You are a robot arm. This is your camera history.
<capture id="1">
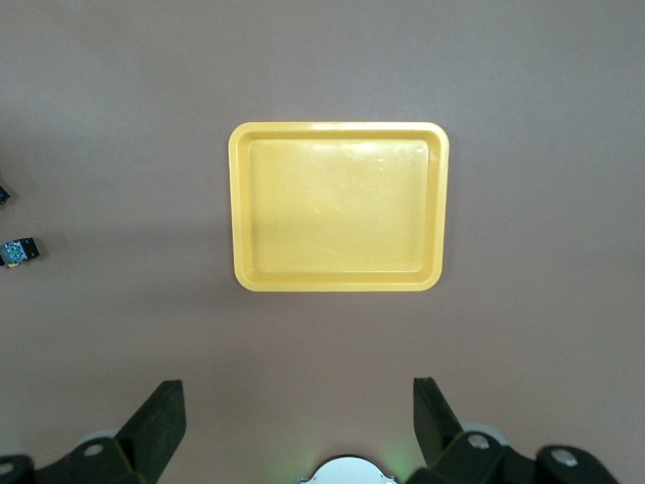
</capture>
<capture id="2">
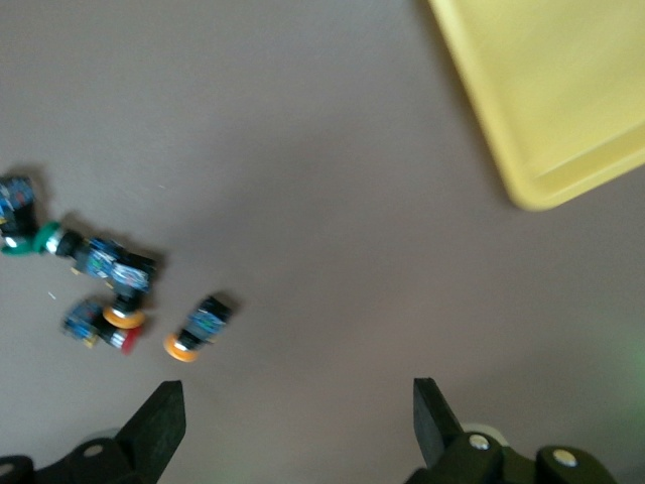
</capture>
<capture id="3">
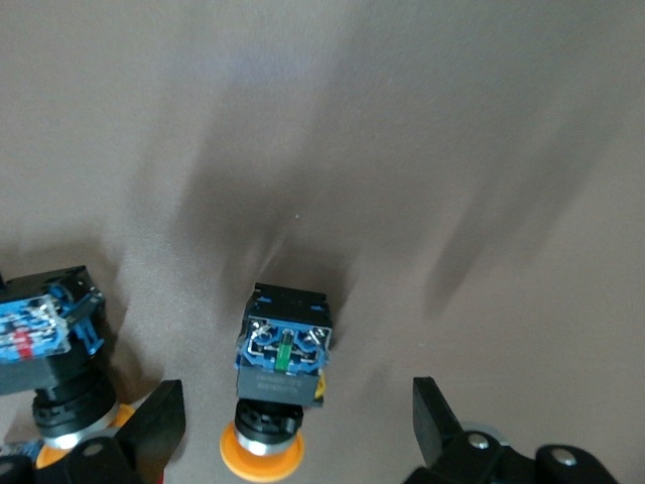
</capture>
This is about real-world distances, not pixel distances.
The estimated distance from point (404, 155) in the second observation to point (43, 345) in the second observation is 497 millimetres.
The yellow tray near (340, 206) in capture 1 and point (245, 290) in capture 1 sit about 214 millimetres from each other.
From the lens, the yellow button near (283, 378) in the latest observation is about 157 millimetres away.
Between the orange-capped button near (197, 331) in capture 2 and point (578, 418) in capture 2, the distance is 532 millimetres.
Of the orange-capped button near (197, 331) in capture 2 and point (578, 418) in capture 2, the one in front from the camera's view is the orange-capped button near (197, 331) in capture 2.
